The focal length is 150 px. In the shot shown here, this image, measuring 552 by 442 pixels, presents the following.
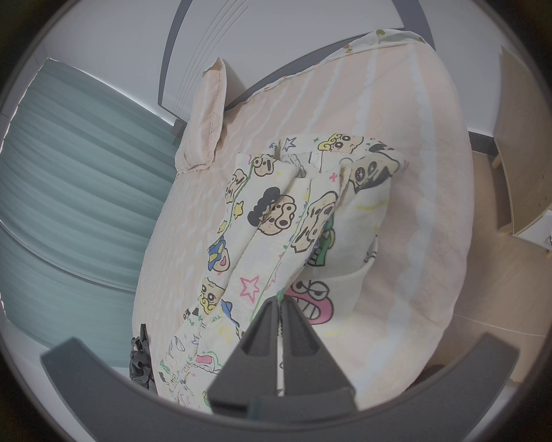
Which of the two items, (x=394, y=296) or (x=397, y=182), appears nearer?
(x=394, y=296)

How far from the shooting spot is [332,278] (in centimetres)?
8.4

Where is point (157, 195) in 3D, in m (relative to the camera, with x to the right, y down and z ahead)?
(-1.168, -0.254, 1.222)

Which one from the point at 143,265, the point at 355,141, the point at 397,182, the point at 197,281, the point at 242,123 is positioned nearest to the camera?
the point at 397,182

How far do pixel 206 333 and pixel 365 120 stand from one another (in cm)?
31.9

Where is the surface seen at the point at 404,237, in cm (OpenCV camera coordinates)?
(9.3, 1.2, 8.6)

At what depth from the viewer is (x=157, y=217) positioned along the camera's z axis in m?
1.251

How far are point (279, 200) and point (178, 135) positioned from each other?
1.591 m

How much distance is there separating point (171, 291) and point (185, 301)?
4.35 inches

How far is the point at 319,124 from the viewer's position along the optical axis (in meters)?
0.186

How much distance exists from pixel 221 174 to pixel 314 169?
258 millimetres

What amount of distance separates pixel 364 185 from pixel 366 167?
1.6cm

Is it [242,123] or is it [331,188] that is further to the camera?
[242,123]

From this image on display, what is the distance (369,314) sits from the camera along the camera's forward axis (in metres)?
0.083

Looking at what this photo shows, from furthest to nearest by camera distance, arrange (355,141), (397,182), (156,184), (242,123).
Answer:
(156,184), (242,123), (355,141), (397,182)

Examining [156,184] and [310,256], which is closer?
[310,256]

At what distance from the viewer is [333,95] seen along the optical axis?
0.629 ft

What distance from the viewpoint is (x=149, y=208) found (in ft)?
3.868

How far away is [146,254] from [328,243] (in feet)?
4.552

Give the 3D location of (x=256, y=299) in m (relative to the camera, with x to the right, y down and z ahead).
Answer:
(-0.015, 0.061, 0.109)

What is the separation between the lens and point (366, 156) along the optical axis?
0.095 m

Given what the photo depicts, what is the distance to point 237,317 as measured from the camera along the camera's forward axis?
0.382 feet

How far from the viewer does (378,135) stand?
0.125 metres
